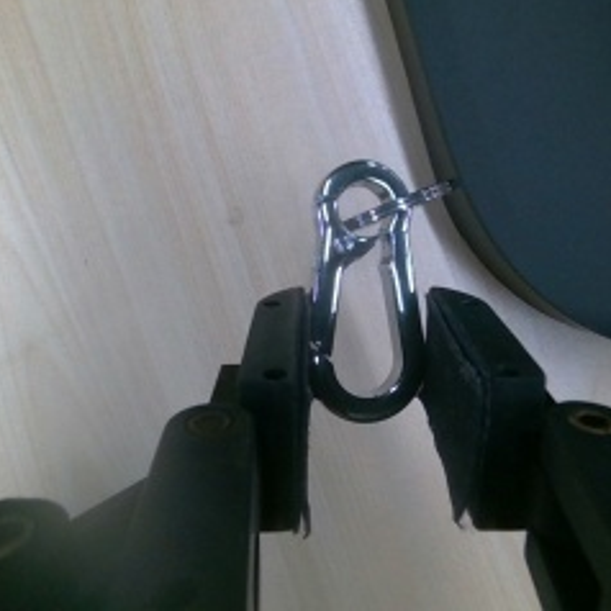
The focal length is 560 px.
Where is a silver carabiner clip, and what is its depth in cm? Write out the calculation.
Position in the image: (347, 245)
Endpoints: (314, 283), (418, 299)
Size in the image = √((418 - 314)² + (299 - 283)²) = 105 px
Physical size ≈ 1.9 cm
Distance from the camera = focal length × physical size / size in the image = 560 × 1.9 / 105 = 10.1 cm
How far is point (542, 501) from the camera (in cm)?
7.2
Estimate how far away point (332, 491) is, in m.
0.188
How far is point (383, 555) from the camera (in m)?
0.189
